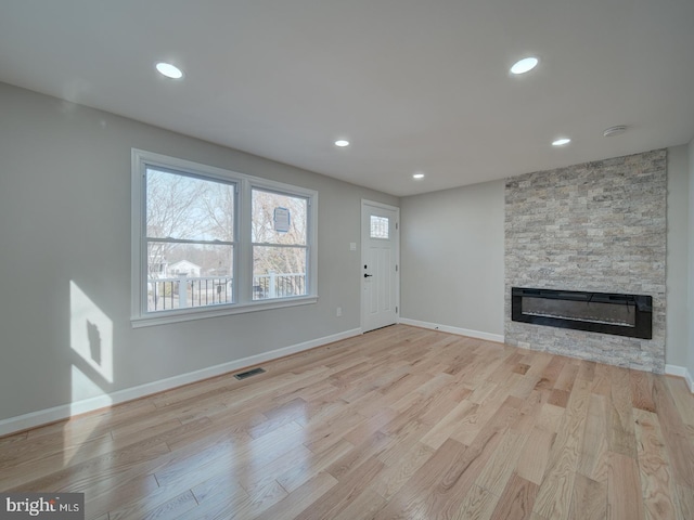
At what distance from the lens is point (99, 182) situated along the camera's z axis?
235 centimetres

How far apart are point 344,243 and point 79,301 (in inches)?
120

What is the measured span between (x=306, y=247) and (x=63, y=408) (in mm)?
2707

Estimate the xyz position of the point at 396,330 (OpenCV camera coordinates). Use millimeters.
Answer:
(860, 1238, 4918)

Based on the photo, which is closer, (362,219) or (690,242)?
(690,242)

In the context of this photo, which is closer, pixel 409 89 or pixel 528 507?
pixel 528 507

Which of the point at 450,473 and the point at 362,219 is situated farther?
the point at 362,219

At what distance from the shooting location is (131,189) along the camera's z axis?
2.49m

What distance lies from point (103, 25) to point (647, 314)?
17.3ft

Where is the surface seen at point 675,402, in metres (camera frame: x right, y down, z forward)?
(2.90, 1.26, 2.49)

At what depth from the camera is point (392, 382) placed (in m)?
2.85

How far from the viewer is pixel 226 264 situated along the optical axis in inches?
123

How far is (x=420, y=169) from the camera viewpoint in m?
3.79

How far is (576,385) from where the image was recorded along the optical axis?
9.31 feet

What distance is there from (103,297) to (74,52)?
1.75m

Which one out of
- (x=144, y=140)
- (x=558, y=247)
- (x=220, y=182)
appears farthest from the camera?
(x=558, y=247)

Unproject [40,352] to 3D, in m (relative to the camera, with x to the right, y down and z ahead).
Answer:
(-2.29, 0.69, 2.11)

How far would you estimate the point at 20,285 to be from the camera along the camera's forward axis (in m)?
2.04

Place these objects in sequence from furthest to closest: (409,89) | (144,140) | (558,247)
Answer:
(558,247)
(144,140)
(409,89)

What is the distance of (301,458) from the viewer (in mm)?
1768

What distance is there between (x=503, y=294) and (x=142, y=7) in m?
4.68

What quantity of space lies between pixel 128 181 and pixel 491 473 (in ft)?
11.4

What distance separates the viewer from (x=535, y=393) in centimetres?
265
